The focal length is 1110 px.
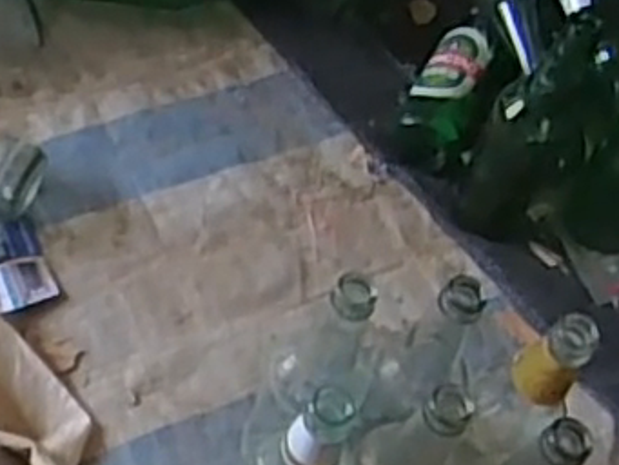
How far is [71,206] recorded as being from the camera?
986 mm

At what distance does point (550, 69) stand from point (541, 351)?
271 mm

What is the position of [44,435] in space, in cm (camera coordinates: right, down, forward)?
(-20.6, 15.6, 87.1)

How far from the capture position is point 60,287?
3.083 ft

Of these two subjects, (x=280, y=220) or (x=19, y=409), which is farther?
(x=280, y=220)

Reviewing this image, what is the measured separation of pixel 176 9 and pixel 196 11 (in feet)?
0.073

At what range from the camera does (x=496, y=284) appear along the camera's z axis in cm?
102.3

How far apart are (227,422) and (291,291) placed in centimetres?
13.4

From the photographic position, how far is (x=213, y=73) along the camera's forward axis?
1107 mm

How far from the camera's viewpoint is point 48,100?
1.057m

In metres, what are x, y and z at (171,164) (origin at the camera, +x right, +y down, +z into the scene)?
(-0.130, -0.065, 1.037)

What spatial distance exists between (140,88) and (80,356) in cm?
29.6

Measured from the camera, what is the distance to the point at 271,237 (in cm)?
100.8

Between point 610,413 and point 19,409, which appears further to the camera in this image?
point 610,413

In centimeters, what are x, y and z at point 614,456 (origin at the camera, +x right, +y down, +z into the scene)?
(25.4, 18.5, 94.7)

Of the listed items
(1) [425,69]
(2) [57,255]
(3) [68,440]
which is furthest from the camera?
(1) [425,69]

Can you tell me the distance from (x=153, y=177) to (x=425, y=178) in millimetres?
261

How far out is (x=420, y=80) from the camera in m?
1.096

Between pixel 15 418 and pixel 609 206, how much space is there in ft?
1.833

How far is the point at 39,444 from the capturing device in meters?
0.854

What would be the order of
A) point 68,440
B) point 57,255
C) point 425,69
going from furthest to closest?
point 425,69 > point 57,255 > point 68,440

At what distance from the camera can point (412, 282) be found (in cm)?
100.7

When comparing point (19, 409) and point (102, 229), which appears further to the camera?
point (102, 229)
